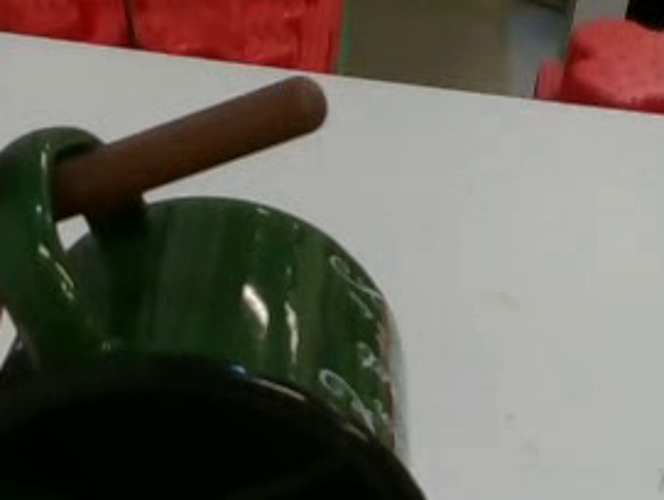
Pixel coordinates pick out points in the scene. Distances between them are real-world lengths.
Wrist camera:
Estimate the distance that separates point [121, 283] and point [660, 410]. Tell me briefly.
Approximately 44.7 cm.
What is the depth value of point [263, 234]? Tell me briefly.
27.2 cm, roughly.
How far off is point [630, 268] from whoever took this picture? Tell me briefly.
74.3 cm or so.
What's the range from the camera to point [660, 410]? Tell me briefly.
Somewhere near 65.4 cm.
farther from camera: point [302, 160] or point [121, 283]? Answer in a sentence.
Point [302, 160] is further away.
